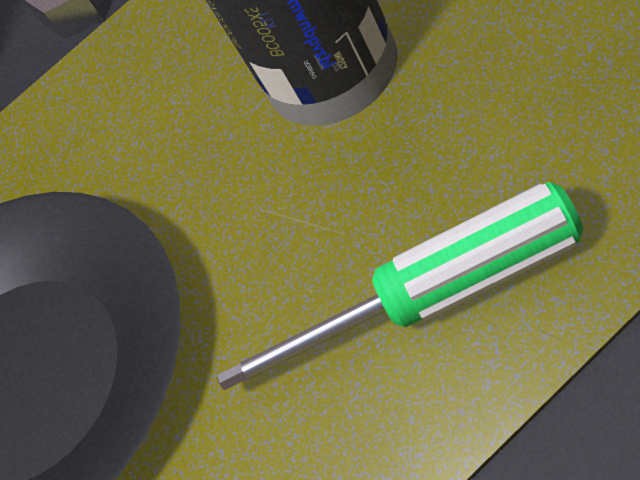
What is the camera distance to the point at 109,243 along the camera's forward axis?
0.44 m

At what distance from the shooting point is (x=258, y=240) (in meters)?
0.43

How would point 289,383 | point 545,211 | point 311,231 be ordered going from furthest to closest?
point 311,231 > point 289,383 > point 545,211

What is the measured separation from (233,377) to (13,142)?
197mm

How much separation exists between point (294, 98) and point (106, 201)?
0.09 m

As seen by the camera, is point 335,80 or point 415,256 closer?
point 415,256

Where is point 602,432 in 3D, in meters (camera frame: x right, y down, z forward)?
(0.091, 0.062, 0.349)

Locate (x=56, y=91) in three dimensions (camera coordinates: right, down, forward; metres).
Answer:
(-0.128, -0.072, 0.522)

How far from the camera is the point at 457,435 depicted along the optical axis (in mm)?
362

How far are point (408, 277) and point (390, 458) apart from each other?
62mm

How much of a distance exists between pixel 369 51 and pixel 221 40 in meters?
0.10

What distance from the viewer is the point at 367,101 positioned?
44.7 centimetres

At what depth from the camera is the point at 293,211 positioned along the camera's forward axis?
0.43 metres

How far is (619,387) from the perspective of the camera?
0.35m

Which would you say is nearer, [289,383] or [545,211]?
[545,211]

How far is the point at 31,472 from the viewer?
410 millimetres

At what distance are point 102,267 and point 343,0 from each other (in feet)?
0.48

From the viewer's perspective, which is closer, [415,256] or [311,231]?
[415,256]

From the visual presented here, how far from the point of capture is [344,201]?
1.405 feet

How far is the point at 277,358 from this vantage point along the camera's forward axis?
1.262 ft

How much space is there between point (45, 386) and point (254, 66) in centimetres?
15.2

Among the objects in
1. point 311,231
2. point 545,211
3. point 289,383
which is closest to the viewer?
point 545,211

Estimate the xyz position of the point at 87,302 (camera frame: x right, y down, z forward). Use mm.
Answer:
(-96, 26, 443)
